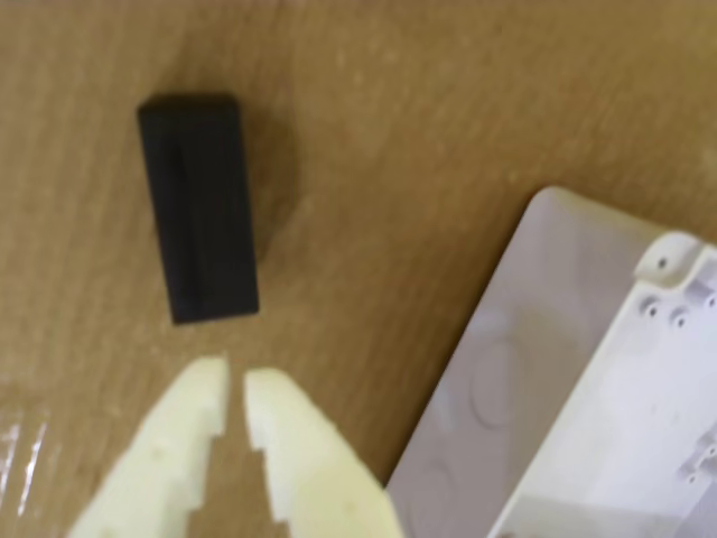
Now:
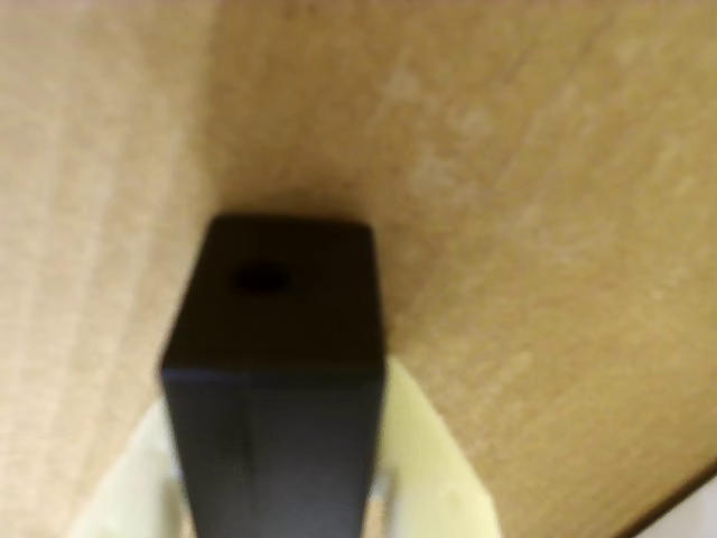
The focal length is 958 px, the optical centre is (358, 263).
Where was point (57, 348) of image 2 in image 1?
[17, 196]
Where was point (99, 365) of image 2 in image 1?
[41, 211]
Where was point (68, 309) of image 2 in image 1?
[25, 166]
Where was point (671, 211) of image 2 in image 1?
[360, 98]
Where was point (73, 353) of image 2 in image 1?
[26, 201]
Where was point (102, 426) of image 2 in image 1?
[42, 265]
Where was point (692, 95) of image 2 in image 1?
[349, 25]
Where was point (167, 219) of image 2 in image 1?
[81, 101]
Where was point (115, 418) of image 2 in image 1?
[50, 258]
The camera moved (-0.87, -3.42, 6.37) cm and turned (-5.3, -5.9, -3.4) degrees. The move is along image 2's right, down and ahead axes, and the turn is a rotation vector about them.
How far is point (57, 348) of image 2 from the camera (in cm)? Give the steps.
Match in image 1: (17, 196)
Lens distortion: small
Without the rotation = (17, 196) rotated by (5.3, 5.9, 3.4) degrees = (128, 93)
Parallax in y = 93 - 348 = -255 px
Pixels from centre = 93 - 263 = -170 px
Depth = (focal length * move down - pixels from centre * move ahead) / parallax = (958 * (-3.42) - (-170) * 6.37) / (-255) = (-3276.36 - (-1082.9)) / (-255) = -2193.46 / (-255) = 8.6 cm
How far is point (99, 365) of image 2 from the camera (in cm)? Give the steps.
Match in image 1: (41, 211)
Lens distortion: small
Without the rotation = (41, 211) rotated by (5.3, 5.9, 3.4) degrees = (151, 109)
Parallax in y = 109 - 365 = -256 px
Pixels from centre = 109 - 263 = -154 px
Depth = (focal length * move down - pixels from centre * move ahead) / parallax = (958 * (-3.42) - (-154) * 6.37) / (-256) = (-3276.36 - (-980.98)) / (-256) = -2295.38 / (-256) = 9.0 cm
